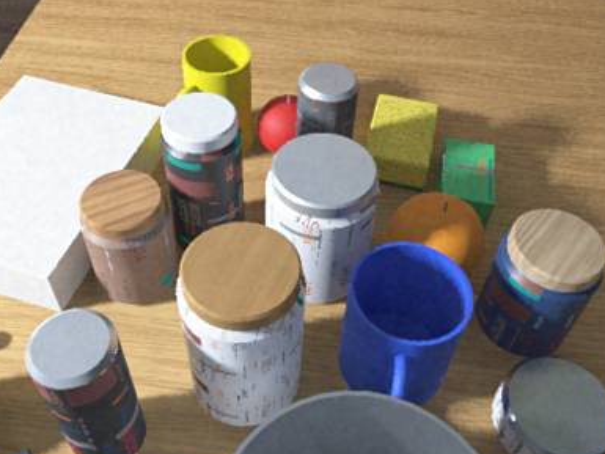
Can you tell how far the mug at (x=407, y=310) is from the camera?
54.9 cm
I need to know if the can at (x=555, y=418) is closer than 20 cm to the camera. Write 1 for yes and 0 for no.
0
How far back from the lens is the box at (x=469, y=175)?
62.2 cm
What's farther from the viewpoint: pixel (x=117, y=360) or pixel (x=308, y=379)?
pixel (x=308, y=379)
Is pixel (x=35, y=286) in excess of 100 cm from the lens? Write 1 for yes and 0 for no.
0
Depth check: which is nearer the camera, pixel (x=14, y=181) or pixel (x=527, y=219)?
pixel (x=527, y=219)
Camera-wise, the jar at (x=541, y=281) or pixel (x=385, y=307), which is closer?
the jar at (x=541, y=281)
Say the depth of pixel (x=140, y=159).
62.4 cm
